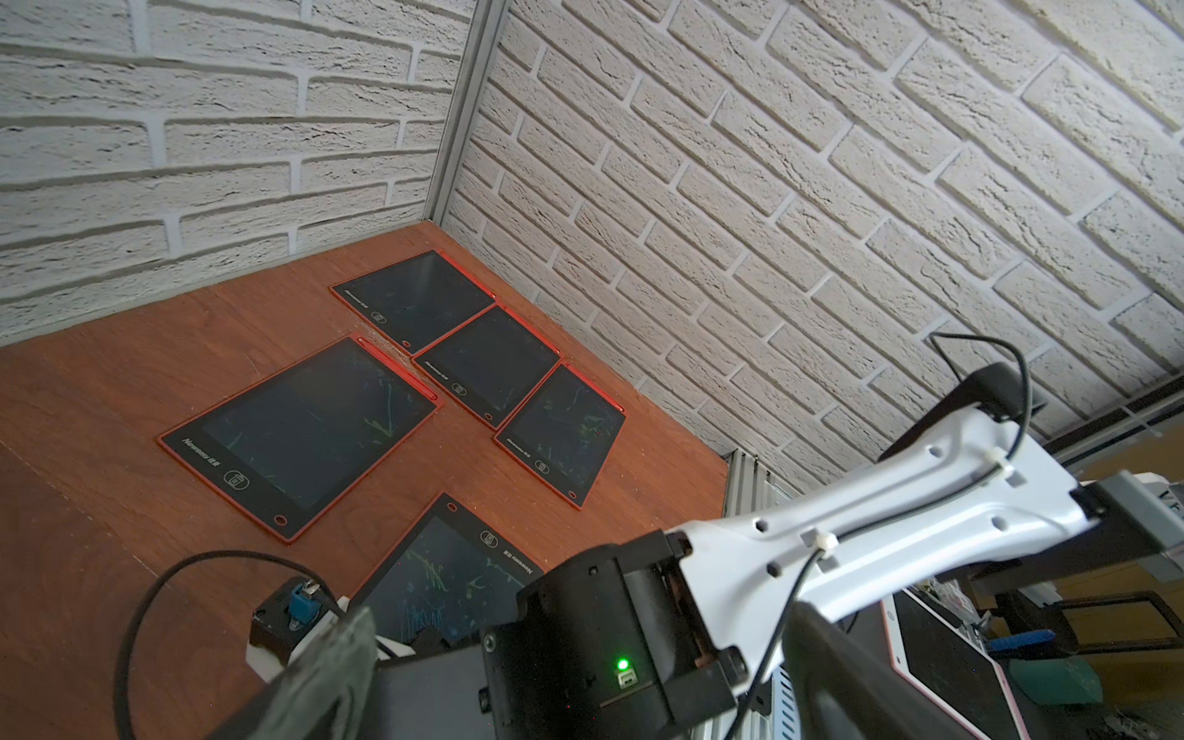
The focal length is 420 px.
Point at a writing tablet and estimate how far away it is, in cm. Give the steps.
Position in the image: (281, 448)
Edge pixels: (220, 493), (379, 350)
Span in pixels = √((379 - 220)² + (493 - 350)²) = 214 px
Physical span ≈ 21.2 cm
Distance = focal length × physical span / span in pixels = 420 × 21.2 / 214 = 41.6 cm
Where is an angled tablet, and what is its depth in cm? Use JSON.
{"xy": [421, 296], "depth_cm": 62.3}
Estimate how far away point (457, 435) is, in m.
0.507
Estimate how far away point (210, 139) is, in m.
0.413
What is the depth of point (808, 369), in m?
0.656
